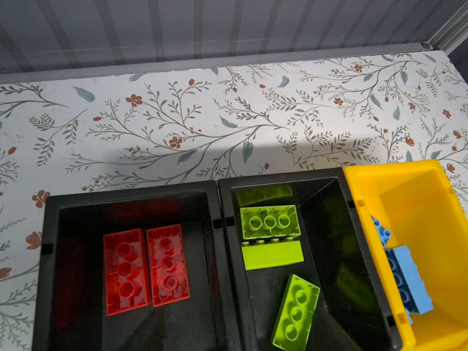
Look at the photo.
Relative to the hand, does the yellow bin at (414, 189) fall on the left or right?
The yellow bin at (414, 189) lies to the gripper's right.

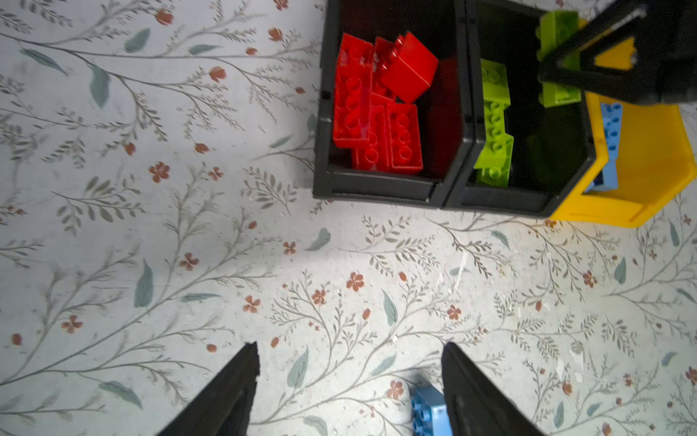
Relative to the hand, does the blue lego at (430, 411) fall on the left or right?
The blue lego at (430, 411) lies to the gripper's right.

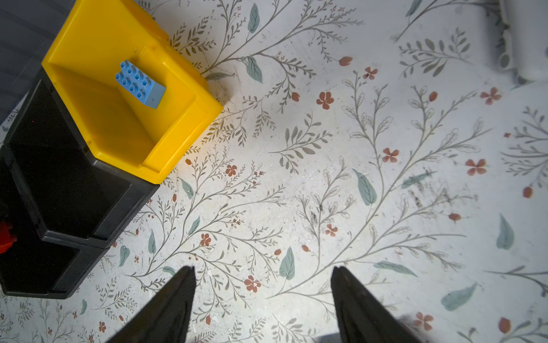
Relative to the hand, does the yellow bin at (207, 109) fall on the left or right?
The yellow bin at (207, 109) lies to the gripper's left.

